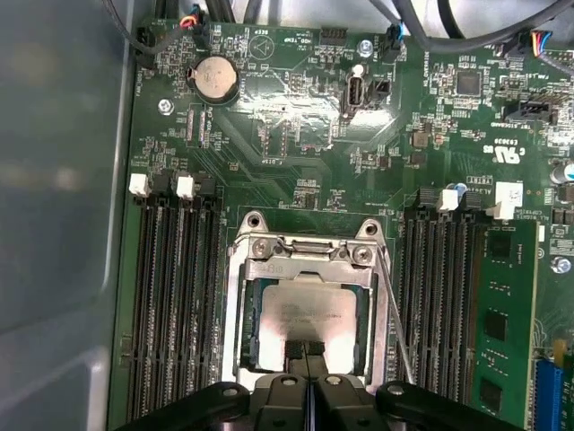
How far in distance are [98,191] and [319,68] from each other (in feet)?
0.383

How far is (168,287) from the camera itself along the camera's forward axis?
16.7 cm

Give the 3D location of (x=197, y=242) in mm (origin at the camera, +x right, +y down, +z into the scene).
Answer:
(-41, 11, 167)

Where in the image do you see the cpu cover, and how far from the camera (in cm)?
[307,266], 16.2 cm

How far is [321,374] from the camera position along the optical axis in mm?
126

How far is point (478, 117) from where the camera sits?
0.565 ft

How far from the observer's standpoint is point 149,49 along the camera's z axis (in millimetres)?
157

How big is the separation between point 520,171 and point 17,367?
8.61 inches

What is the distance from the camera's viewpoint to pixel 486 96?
173 millimetres

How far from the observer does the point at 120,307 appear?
16.6 centimetres

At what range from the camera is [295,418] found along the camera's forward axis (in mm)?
89

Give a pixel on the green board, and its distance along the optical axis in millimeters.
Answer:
(296, 135), 171 millimeters

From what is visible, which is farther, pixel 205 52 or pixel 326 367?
pixel 205 52

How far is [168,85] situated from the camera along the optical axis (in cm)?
17.2

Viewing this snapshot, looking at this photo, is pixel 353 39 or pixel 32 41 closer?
pixel 32 41

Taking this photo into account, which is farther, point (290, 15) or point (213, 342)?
point (290, 15)

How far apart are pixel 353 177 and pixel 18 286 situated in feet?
0.450

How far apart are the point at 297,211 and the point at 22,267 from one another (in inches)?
4.25

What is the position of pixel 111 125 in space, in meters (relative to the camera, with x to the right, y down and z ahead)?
(-0.077, -0.042, 0.158)
